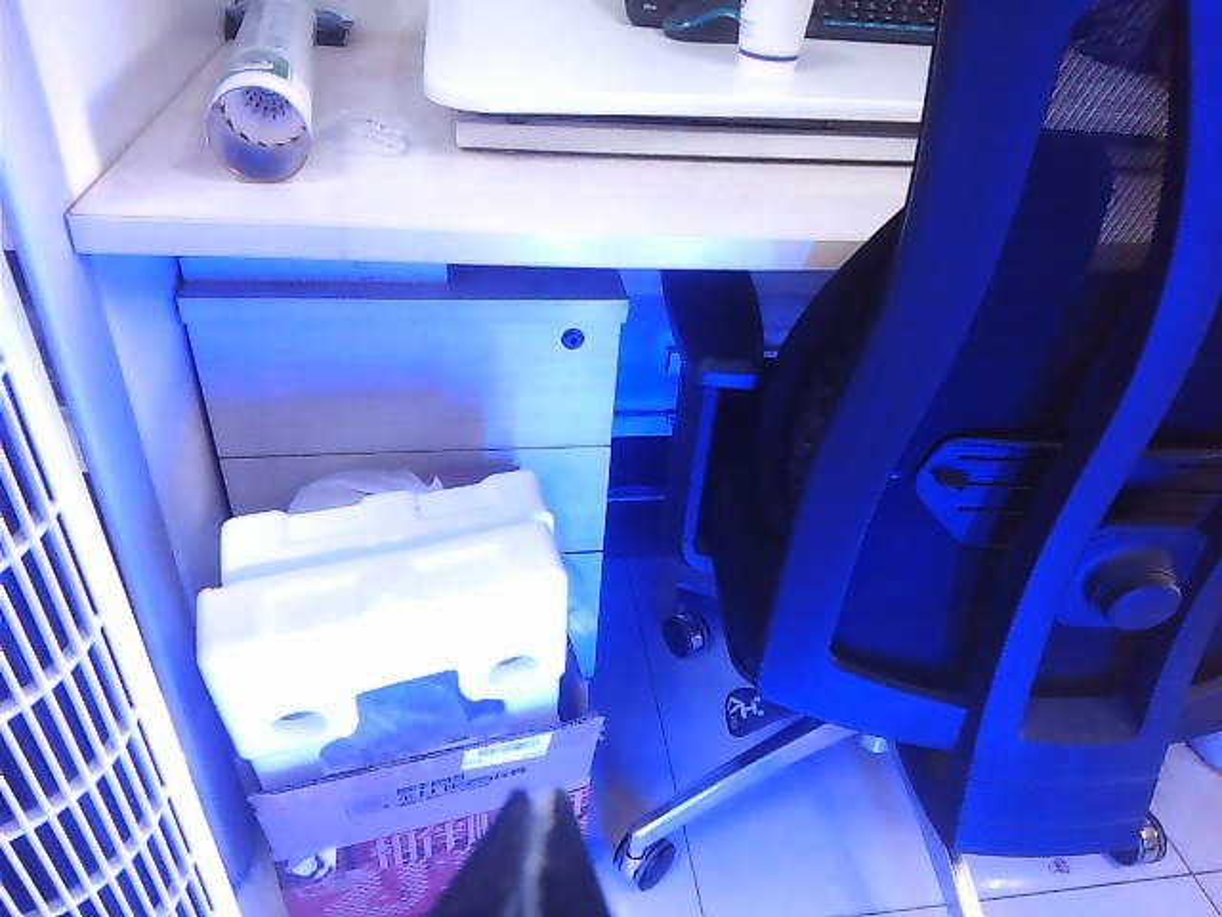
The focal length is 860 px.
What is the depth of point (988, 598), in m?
0.592
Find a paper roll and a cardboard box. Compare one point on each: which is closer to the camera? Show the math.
Paper roll: at (270, 86), depth ≈ 57.7 cm
Cardboard box: at (411, 805), depth ≈ 77.8 cm
Compare the depths: 57.7 < 77.8
Closer to the camera: paper roll
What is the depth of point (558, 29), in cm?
86.0
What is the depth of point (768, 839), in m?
1.137
